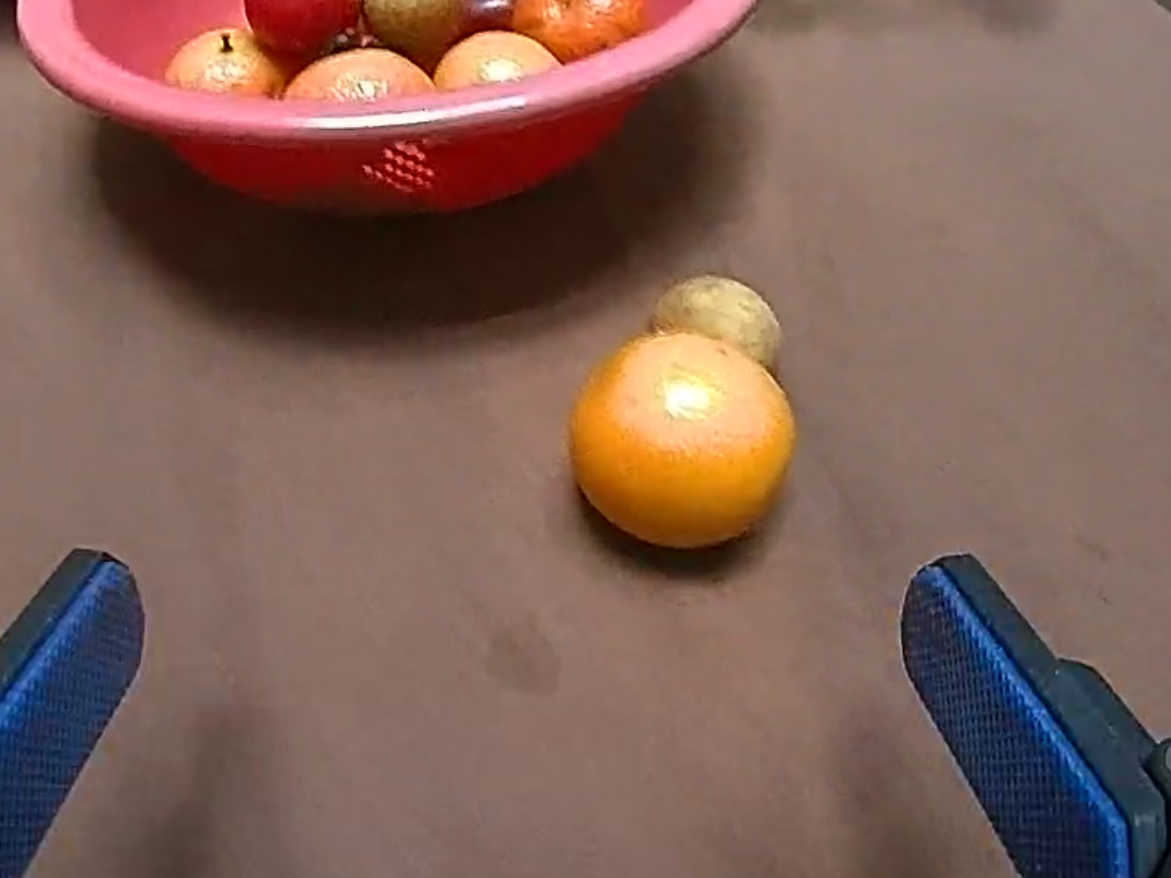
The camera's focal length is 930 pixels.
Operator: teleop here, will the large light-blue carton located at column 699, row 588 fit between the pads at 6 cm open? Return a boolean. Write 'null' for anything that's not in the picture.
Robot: null
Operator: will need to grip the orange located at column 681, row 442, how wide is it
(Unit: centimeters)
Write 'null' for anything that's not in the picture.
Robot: I'd put it at 3.8 cm.
